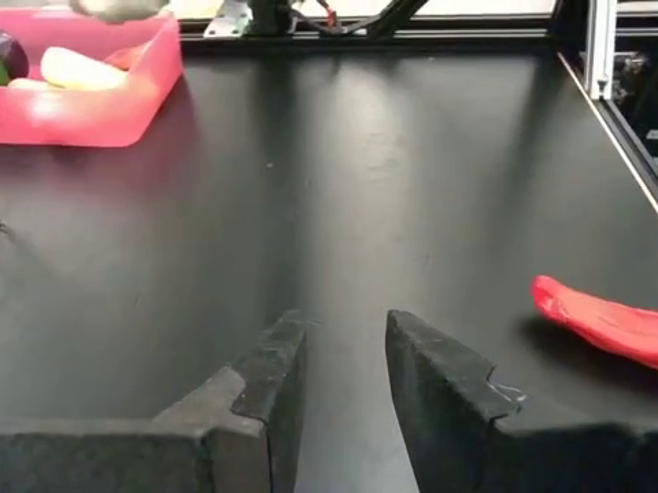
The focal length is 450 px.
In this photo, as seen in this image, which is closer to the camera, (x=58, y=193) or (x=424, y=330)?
(x=424, y=330)

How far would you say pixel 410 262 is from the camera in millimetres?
330

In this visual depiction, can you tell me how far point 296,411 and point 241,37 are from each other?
1.861ft

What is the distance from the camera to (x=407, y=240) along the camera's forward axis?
34.5cm

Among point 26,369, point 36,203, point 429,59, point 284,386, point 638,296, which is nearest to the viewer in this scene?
point 284,386

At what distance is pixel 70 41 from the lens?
1.739ft

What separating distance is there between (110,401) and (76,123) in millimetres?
285

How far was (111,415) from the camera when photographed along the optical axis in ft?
0.834

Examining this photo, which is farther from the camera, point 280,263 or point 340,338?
point 280,263

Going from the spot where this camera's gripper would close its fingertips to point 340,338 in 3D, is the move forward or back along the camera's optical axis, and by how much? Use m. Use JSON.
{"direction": "forward", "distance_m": 0.178}

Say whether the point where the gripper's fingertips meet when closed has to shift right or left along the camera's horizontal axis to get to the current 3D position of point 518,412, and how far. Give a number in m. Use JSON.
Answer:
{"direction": "right", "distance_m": 0.021}

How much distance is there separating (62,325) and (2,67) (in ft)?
1.117

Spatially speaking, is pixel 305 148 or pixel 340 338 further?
pixel 305 148

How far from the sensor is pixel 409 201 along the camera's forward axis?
37.4 cm

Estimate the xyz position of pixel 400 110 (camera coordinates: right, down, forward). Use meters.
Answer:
(0.075, -0.142, 0.469)

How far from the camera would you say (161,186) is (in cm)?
39.4

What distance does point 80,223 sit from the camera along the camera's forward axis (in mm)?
364

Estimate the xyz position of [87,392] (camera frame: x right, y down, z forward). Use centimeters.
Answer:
(-14.9, 9.0, 26.4)

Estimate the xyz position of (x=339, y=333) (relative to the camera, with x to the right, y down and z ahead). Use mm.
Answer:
(6, 57, 291)

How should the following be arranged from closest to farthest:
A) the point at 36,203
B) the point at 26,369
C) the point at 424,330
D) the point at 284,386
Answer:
the point at 284,386
the point at 424,330
the point at 26,369
the point at 36,203

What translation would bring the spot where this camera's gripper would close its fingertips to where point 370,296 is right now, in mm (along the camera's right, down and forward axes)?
(24, 15, 200)

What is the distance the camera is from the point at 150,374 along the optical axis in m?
0.272

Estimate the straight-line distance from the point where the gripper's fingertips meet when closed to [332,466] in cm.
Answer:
16.0

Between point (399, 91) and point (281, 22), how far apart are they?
186 millimetres

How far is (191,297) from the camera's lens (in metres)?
0.311

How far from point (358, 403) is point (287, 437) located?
0.196 meters

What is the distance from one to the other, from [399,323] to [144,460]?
0.070 m
